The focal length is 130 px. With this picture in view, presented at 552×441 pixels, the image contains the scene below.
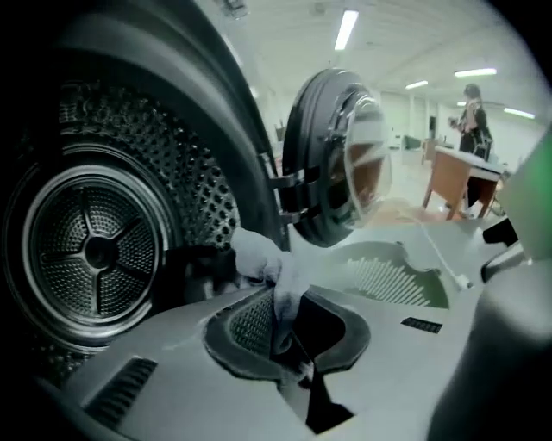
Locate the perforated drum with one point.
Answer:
[94,251]

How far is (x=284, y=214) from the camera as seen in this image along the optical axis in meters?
0.225

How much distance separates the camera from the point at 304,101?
0.150 meters

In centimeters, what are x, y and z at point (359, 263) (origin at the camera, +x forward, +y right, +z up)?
(34.3, 23.9, -13.2)

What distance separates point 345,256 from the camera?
327 millimetres

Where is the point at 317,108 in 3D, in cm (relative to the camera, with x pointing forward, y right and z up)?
(15.0, 5.6, 16.2)

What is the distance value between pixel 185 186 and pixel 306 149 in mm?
370

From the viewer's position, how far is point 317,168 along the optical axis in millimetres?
191

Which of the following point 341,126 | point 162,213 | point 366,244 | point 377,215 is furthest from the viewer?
point 377,215

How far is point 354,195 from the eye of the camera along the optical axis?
21.4cm

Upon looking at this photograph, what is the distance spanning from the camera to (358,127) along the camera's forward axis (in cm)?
18.8

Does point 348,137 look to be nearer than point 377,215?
Yes

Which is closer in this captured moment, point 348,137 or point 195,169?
point 348,137

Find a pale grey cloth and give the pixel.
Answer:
(267, 263)

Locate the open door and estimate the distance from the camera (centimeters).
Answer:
(332, 164), 19.1 centimeters

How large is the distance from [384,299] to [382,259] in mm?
182

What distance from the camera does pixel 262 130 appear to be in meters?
0.149

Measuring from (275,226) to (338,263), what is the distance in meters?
0.234

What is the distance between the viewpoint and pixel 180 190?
1.183 ft

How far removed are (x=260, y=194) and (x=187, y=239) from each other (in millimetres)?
427
